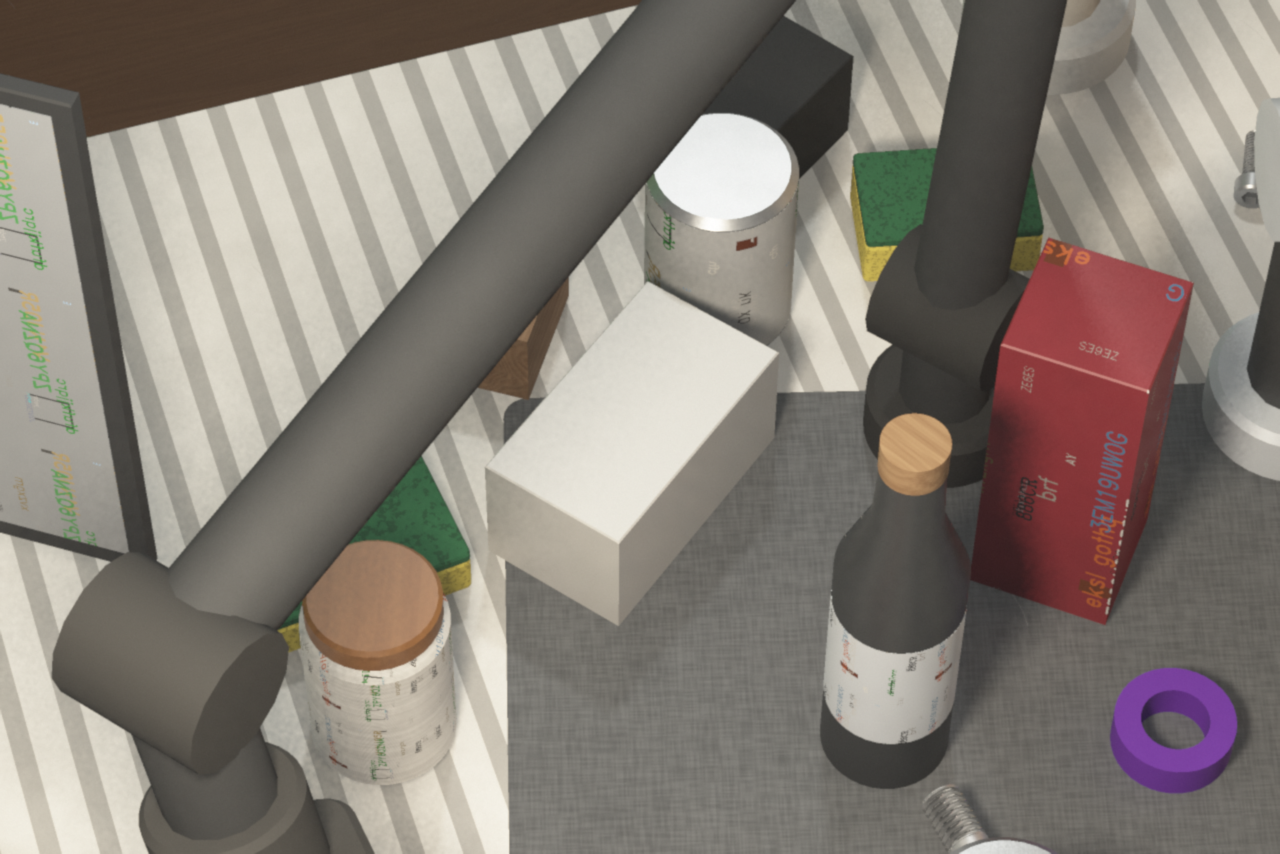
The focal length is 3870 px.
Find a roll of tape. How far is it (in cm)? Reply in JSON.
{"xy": [1182, 700], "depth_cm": 179.7}
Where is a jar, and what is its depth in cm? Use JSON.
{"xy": [379, 664], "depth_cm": 169.7}
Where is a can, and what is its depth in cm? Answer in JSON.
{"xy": [726, 223], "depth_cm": 183.8}
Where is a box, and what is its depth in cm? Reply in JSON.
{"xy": [1077, 428], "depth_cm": 172.4}
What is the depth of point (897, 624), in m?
1.670
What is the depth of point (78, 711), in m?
1.804
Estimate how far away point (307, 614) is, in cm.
170.3
